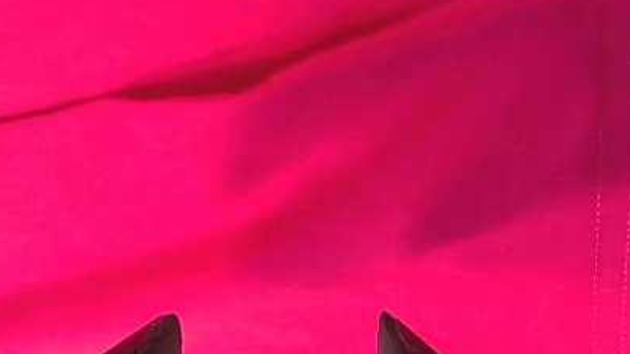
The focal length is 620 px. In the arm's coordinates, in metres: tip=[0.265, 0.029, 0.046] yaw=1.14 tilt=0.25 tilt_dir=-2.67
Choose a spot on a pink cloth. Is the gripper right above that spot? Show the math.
Pink cloth: at (270, 109)
Spot straight below the gripper: (302, 246)
Offset right in the picture ≈ -0.007 m
Offset up in the picture ≈ 0.043 m
Picture right, in the arm's axes = (cos(yaw), sin(yaw)) = (cos(1.14), sin(1.14)) = (0.418, 0.909)
Picture up, in the arm's axes = (-sin(yaw), cos(yaw)) = (-0.909, 0.418)
Move = offset right × picture right + offset up × picture up = -0.007 × (0.418, 0.909) + 0.043 × (-0.909, 0.418) = (-0.042, 0.012) m
Goal = tip + move = (0.265, 0.029) + (-0.042, 0.012) = (0.223, 0.041) m
Length of the move = √((-0.042)² + 0.012²) = 0.044 m
Lined up (within 0.02 m)? 0.044 ≥ 0.02, so no
